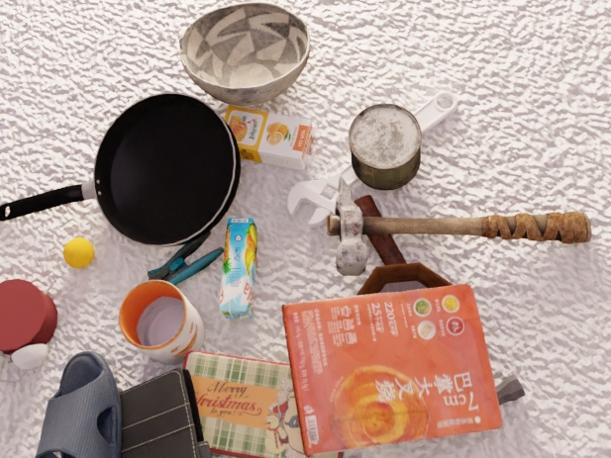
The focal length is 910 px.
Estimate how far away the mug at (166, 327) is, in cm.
109.5
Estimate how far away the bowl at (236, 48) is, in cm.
123.9
